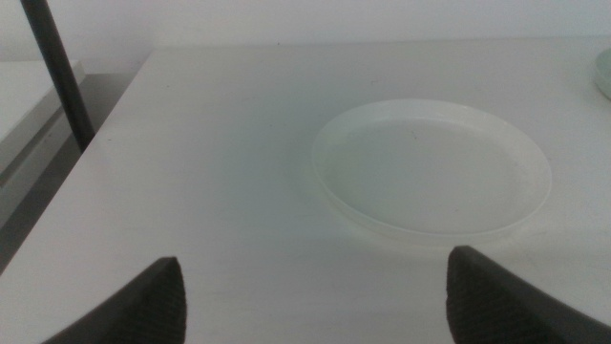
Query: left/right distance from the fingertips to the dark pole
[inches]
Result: 8.7 inches left
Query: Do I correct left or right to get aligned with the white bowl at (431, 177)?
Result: Right
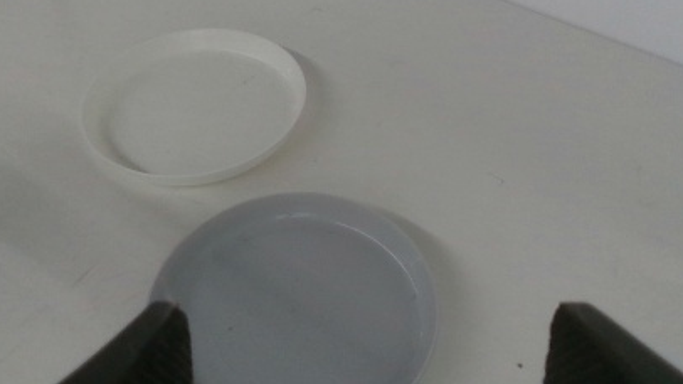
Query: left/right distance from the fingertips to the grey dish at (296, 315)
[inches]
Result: 1.2 inches left
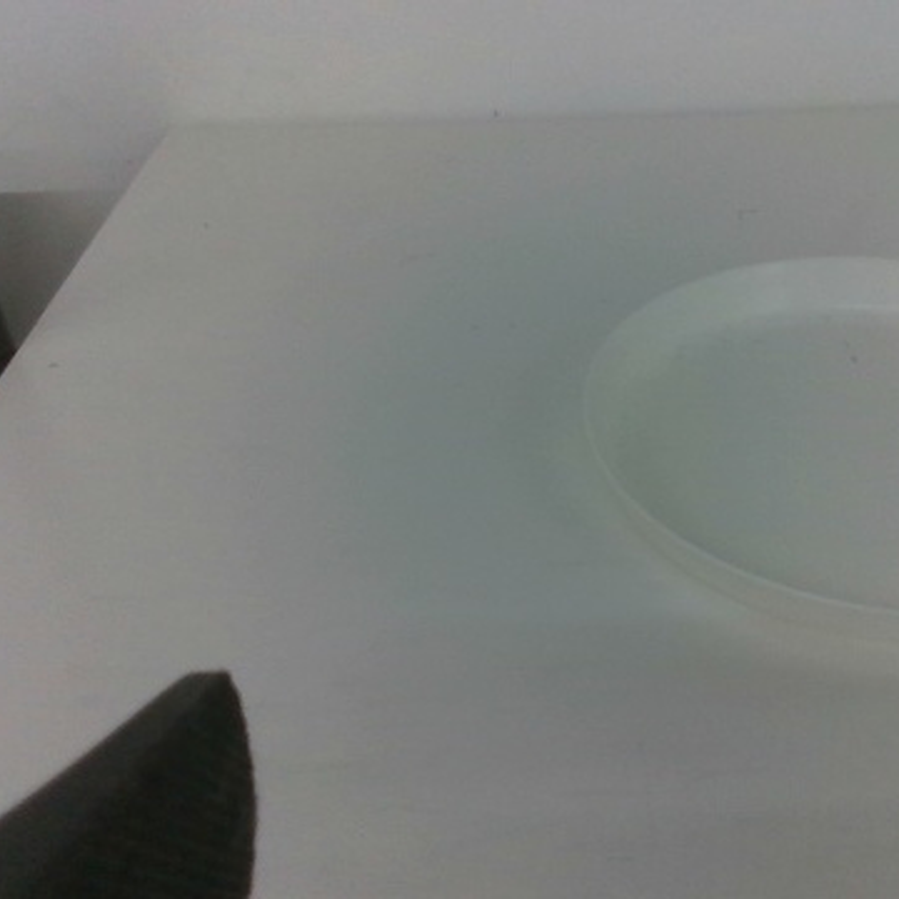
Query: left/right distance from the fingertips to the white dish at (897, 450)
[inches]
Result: 4.1 inches right
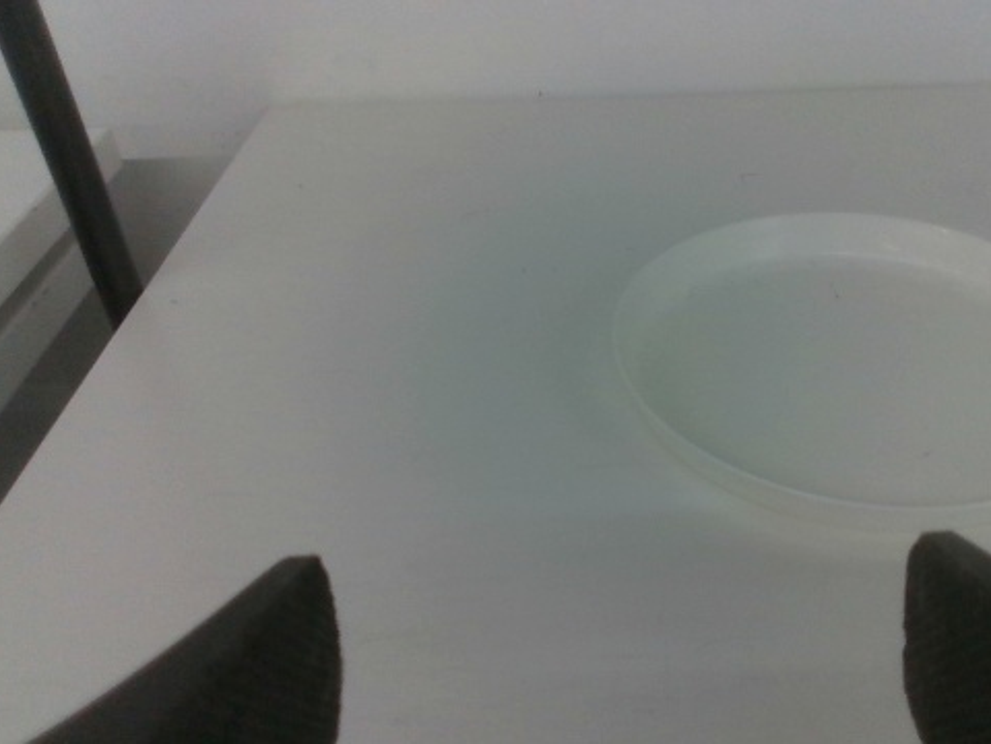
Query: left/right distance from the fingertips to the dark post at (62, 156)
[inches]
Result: 8.7 inches left
